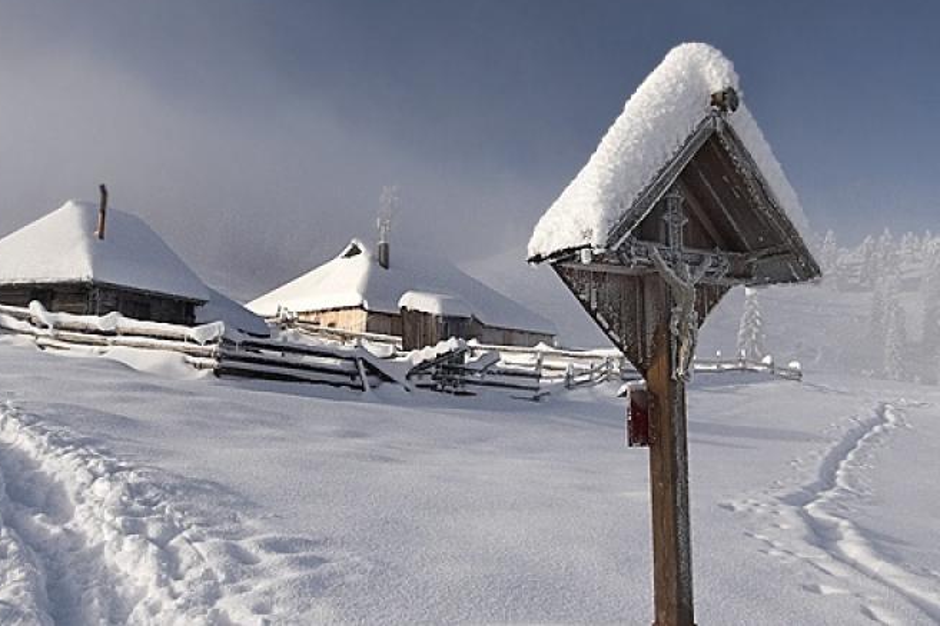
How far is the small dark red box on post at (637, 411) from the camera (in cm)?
398.0
